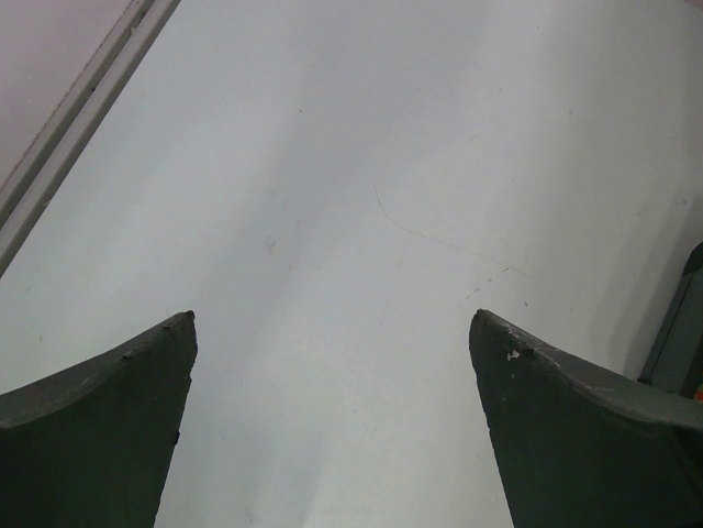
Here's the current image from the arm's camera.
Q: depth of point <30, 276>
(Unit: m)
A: around 0.347 meters
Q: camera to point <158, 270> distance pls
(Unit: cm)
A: around 36.5 centimeters
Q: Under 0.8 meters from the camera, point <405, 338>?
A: yes
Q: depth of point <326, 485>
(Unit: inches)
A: around 13.8 inches
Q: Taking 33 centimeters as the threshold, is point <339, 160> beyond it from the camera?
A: yes
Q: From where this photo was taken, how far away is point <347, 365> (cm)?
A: around 37.5 centimeters
